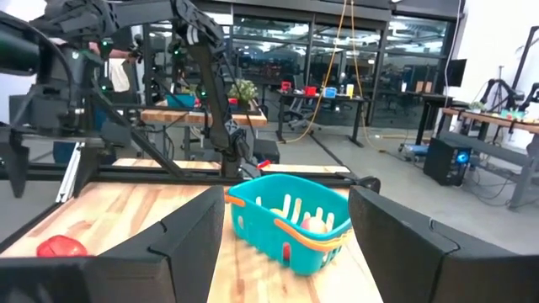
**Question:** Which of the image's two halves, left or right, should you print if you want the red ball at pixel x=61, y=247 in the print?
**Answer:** Left

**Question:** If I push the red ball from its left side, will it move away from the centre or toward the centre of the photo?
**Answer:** Toward the centre

